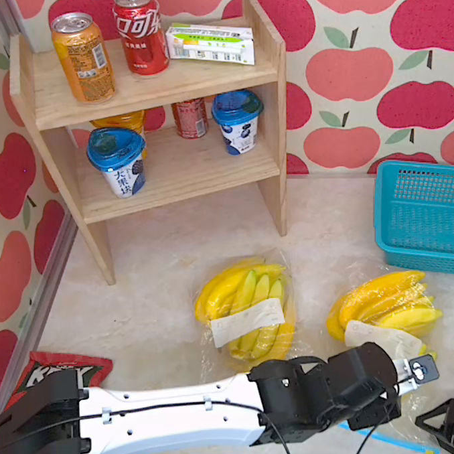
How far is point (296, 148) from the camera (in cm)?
120.9
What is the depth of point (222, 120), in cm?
90.5
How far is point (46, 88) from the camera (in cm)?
75.9
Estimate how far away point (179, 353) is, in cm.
93.7
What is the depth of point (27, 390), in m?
0.861
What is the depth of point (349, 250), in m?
1.102
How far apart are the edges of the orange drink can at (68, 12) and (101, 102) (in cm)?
12.4
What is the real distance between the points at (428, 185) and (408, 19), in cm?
37.0
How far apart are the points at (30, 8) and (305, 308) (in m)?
0.793
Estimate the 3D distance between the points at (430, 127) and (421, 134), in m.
0.029
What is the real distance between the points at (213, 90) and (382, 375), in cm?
49.8
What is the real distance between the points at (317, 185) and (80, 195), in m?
0.561
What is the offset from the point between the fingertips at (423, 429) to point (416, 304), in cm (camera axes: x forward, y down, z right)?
7.9, -19.6, 0.9
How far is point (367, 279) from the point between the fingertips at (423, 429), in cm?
29.0
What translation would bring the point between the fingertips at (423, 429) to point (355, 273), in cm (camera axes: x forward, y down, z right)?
15.9, -24.5, -9.1
